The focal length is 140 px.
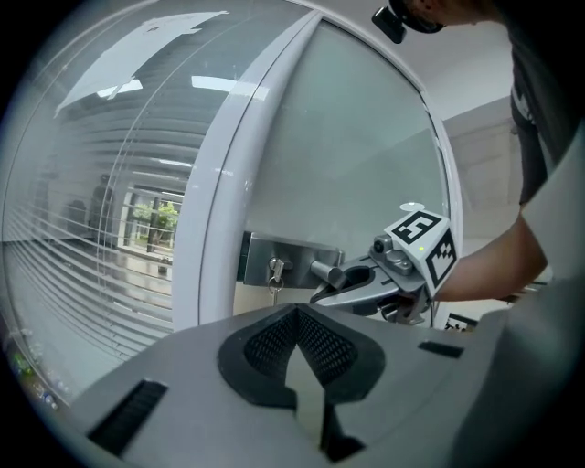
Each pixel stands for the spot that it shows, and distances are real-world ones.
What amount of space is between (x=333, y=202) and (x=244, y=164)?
16.3 centimetres

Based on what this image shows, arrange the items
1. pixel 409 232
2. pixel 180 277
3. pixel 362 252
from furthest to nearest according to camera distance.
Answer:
pixel 362 252, pixel 409 232, pixel 180 277

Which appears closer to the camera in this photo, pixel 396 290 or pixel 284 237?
pixel 396 290

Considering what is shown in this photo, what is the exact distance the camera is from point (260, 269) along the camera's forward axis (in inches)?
7.21

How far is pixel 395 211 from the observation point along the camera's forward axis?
310 millimetres

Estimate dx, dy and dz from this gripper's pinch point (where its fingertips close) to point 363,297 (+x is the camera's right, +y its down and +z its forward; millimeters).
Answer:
(71, 18, 29)

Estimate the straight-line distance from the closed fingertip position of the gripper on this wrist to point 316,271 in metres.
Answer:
0.09

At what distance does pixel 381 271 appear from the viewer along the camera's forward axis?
6.17 inches

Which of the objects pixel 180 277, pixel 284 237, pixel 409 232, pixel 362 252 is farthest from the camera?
pixel 362 252

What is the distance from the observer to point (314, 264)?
205 mm

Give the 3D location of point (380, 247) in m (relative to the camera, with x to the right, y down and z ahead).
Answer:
(0.125, 0.018, 0.177)

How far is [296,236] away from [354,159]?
8.35 inches

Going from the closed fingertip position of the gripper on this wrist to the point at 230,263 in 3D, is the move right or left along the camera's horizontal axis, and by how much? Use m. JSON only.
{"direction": "left", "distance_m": 0.078}

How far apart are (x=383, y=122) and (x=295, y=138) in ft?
1.10

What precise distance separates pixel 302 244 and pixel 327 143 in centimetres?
20.6

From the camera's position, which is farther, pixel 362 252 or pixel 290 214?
pixel 362 252

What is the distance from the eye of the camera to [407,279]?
0.12 meters

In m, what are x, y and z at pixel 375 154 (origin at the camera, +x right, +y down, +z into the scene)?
(0.205, -0.200, 0.287)

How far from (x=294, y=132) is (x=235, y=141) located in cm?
13.0

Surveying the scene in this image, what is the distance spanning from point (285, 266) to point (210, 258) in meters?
0.10

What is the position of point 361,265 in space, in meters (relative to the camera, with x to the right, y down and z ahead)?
(0.100, 0.045, 0.188)

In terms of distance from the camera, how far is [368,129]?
0.931 ft

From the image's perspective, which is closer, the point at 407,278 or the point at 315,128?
the point at 407,278

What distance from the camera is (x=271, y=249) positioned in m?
0.19

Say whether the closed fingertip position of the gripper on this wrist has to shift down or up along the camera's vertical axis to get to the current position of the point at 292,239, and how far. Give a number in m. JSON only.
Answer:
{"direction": "up", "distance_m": 0.047}

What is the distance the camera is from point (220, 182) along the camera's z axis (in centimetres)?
13.2

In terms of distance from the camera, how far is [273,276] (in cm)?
18.8
